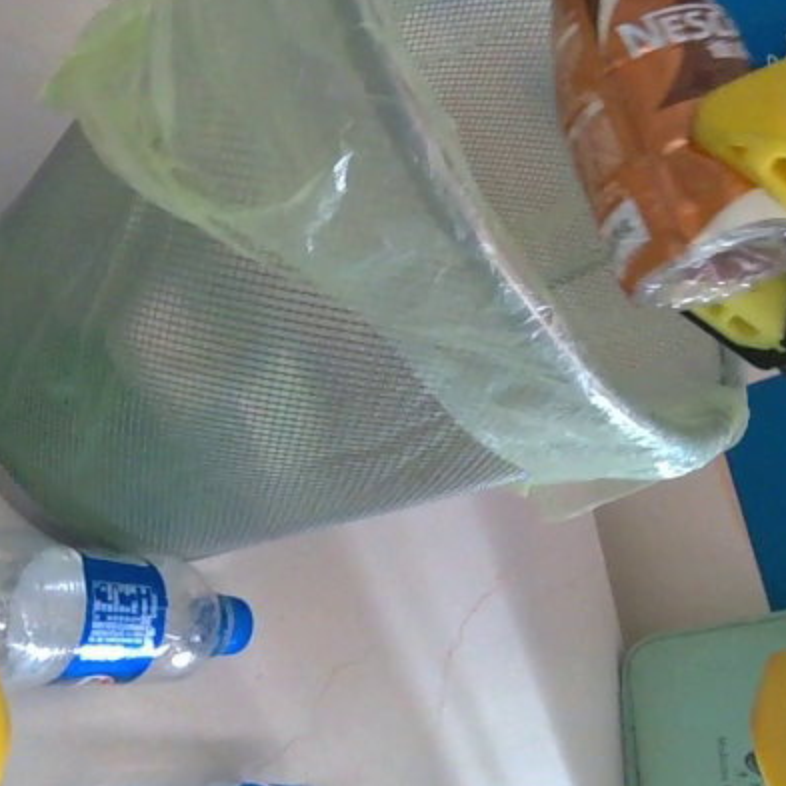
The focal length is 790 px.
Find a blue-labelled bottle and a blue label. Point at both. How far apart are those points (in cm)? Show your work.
Blue-labelled bottle: at (51, 613), depth ~ 30.3 cm
Blue label: at (121, 643), depth ~ 32.3 cm
Offset in the image plane ~ 2.7 cm
Depth offset = 32.3 - 30.3 = 2.0 cm
Straight-line distance = sqrt(offset in the image plane**2 + depth offset**2) = sqrt(2.7**2 + 2.0**2) = 3.4 cm
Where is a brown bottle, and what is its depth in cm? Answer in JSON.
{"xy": [695, 235], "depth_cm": 20.9}
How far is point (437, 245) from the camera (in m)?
0.182
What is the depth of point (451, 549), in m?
0.615
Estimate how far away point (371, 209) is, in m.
0.180
